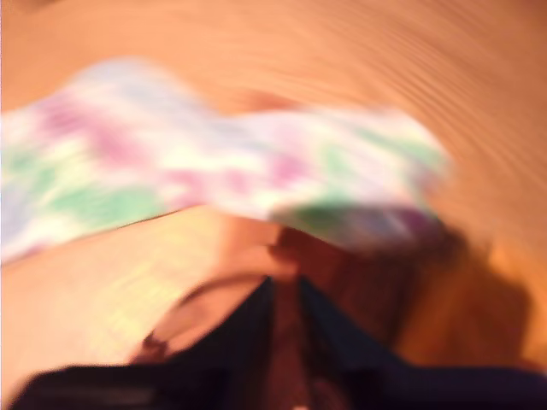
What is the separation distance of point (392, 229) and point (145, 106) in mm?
149

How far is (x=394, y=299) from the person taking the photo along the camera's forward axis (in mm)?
201

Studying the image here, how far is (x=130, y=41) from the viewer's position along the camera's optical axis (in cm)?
22.2

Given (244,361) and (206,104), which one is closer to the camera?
(244,361)

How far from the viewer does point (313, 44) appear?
228 millimetres

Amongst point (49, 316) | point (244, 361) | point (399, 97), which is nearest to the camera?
point (244, 361)

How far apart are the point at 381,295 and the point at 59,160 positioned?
18.1cm

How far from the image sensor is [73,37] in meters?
0.221

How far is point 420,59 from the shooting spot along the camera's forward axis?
22.9 centimetres

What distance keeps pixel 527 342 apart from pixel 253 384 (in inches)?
6.83

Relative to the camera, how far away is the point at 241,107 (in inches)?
8.55

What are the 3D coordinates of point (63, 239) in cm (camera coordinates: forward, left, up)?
(19.1, 10.6, -1.6)

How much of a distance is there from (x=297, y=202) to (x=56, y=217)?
12.2 centimetres

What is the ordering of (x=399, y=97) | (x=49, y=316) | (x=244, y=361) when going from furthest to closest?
(x=399, y=97)
(x=49, y=316)
(x=244, y=361)

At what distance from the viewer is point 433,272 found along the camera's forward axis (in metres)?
0.204

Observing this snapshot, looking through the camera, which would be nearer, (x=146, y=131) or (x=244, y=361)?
(x=244, y=361)

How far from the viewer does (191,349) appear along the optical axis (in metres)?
0.084

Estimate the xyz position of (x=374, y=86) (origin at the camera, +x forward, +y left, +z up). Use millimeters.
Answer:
(224, -55, 70)

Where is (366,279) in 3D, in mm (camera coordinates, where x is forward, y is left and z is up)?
(201, -45, -38)

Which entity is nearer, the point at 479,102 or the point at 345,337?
the point at 345,337

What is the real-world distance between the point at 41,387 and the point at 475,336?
0.661ft

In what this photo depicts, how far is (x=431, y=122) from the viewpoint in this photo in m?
0.222

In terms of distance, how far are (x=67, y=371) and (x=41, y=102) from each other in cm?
19.8
